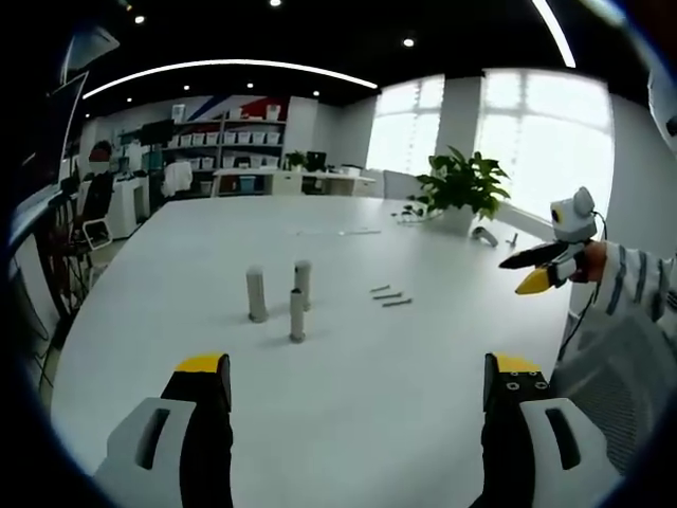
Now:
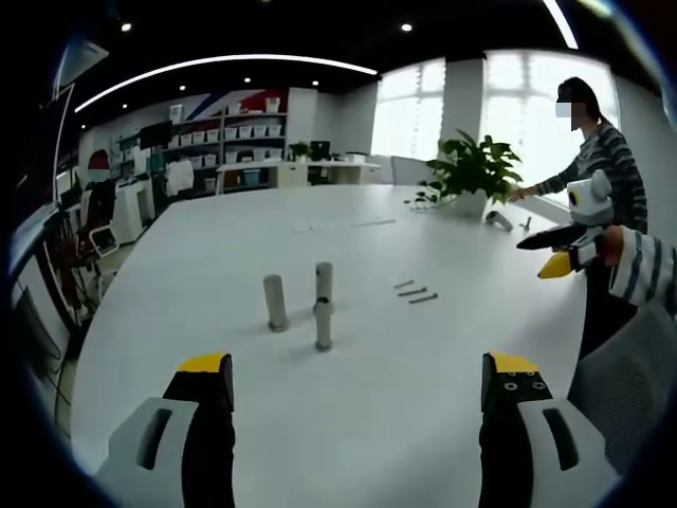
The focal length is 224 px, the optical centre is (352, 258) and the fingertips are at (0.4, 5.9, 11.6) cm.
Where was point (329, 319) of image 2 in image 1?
[303, 313]
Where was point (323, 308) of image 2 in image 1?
[296, 299]
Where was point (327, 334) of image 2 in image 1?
[300, 327]
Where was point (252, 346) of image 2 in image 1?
[232, 335]
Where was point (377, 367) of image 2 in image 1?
[346, 360]
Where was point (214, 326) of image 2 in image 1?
[198, 315]
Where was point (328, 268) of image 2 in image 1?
[306, 266]
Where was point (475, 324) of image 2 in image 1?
[448, 329]
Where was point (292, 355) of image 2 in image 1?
[268, 344]
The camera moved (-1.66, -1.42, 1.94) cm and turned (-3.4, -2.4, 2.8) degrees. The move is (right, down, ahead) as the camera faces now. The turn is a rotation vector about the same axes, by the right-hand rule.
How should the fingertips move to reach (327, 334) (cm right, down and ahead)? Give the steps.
Match in image 1: (300, 327)
Lens distortion: small
With the camera's turn undone = (300, 327) rotated by (3.4, 2.4, -2.8) degrees = (314, 314)
Disparity in y = 314 − 334 = -20 px
Pixels from centre = 314 − 258 = 56 px
Depth = (focal length × move down − pixels from centre × move ahead) / disparity = (224 × (-1.42) − 56 × 1.94) / (-20) = (-318.08 − 108.64) / (-20) = -426.72 / (-20) = 21.3 cm
Right of the camera ≈ -2.5 cm
Down from the camera ≈ 7.7 cm
From the fingertips = (right, down, depth) − fingertips = (-2.5, 7.7, 21.3) − (0.4, 5.9, 11.6) = (-2.9, 1.8, 9.7) cm
Would closing now pinch that exact spot? no
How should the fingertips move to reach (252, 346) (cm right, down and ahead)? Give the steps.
Match in image 1: (232, 335)
Lens distortion: too large to triangulate
Estimated depth ≈ 21.0 cm
Right of the camera ≈ -10.8 cm
Down from the camera ≈ 9.5 cm
From the fingertips = (right, down, depth) − fingertips = (-10.8, 9.5, 21.0) − (0.4, 5.9, 11.6) = (-11.2, 3.6, 9.4) cm
Would closing now pinch that exact spot? no
